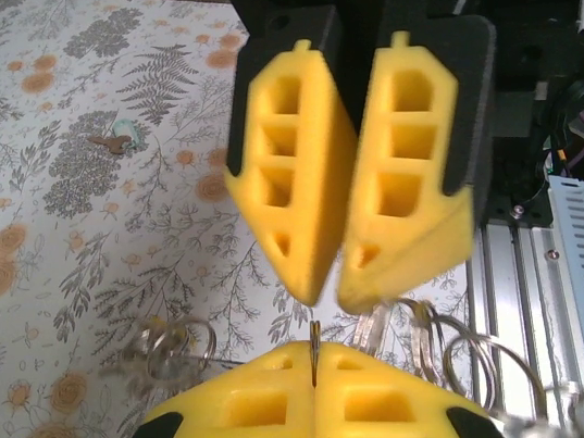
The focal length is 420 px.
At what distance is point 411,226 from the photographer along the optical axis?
0.300 ft

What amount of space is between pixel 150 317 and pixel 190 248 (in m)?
0.07

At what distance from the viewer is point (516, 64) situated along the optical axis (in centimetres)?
12.0

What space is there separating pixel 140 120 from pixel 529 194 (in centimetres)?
43.7

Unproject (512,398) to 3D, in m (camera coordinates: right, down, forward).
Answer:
(0.171, 0.139, 0.323)

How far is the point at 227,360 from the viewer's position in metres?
0.35

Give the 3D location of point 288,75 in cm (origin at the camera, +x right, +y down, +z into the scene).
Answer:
(-0.1, -3.7, 10.9)

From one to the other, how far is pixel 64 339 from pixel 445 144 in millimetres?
374

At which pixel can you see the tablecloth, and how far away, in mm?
(41,219), 433 mm

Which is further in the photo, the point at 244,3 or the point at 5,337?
the point at 5,337

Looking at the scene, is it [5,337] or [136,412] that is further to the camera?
[5,337]

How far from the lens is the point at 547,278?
37.5 cm

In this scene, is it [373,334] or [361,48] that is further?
[373,334]

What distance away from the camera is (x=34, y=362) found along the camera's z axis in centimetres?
35.5

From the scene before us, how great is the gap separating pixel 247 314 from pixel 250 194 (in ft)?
0.90

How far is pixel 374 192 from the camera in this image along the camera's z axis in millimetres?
97

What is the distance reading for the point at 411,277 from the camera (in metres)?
0.10

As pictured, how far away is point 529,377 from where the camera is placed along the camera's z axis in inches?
13.03
